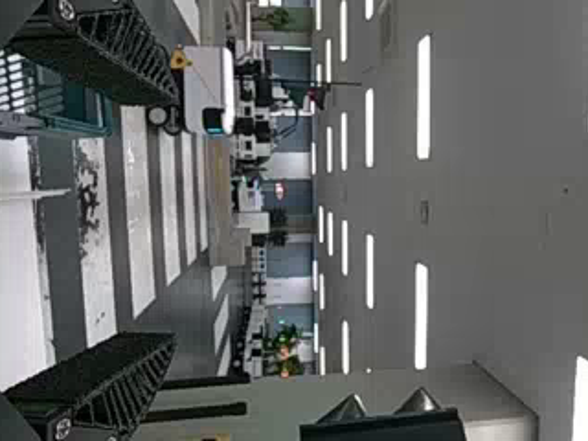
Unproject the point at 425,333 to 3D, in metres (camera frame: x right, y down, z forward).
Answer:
(1.437, 1.236, 4.248)

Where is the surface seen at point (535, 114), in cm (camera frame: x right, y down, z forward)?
(149.4, -65.5, 233.7)

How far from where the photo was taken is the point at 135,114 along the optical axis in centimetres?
323.7

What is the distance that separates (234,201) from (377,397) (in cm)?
727.9

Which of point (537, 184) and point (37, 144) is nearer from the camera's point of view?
point (37, 144)

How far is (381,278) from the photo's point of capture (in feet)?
19.763

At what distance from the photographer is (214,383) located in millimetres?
2666

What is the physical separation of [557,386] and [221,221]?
5.705 meters

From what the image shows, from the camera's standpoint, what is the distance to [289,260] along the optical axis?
12.905 meters

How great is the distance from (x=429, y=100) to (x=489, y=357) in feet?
8.335

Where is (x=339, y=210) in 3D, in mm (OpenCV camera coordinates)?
(1082, -241, 9413)

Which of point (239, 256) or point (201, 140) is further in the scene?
point (239, 256)

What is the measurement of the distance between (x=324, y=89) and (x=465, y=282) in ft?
13.953

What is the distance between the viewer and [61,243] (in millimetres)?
2110

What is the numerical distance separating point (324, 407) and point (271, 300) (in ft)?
34.433

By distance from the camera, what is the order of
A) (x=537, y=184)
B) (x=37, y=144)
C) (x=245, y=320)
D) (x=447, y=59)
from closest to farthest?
(x=37, y=144), (x=537, y=184), (x=447, y=59), (x=245, y=320)

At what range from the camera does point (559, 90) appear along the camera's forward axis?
83.72 inches

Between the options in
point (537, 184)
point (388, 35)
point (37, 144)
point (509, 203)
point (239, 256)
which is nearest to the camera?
point (37, 144)

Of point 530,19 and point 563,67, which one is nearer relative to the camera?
point 563,67

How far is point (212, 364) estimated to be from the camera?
655.4 cm

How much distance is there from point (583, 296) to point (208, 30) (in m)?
6.134

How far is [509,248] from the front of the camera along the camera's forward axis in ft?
8.703

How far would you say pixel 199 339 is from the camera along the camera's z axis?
556.7 cm
